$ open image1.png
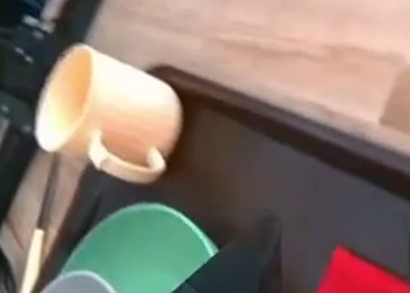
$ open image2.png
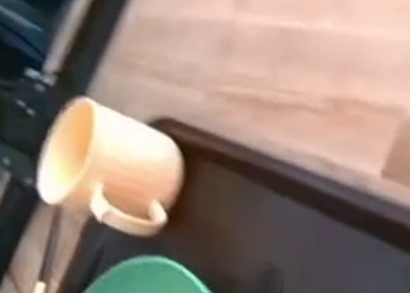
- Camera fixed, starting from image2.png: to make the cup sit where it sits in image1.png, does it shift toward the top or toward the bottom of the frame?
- toward the top
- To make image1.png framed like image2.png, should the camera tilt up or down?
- up
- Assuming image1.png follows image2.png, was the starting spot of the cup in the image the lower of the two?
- yes
